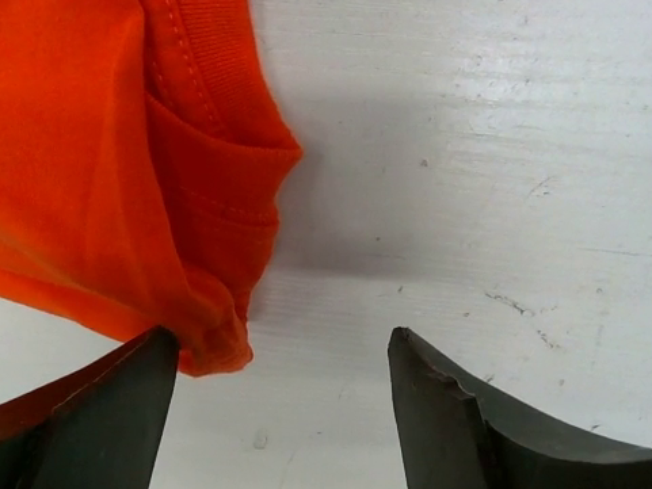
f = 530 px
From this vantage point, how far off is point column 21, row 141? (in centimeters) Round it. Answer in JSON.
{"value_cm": 13}
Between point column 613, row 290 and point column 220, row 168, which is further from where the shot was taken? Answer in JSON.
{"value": "point column 613, row 290"}
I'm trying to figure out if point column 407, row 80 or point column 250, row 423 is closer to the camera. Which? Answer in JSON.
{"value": "point column 407, row 80"}
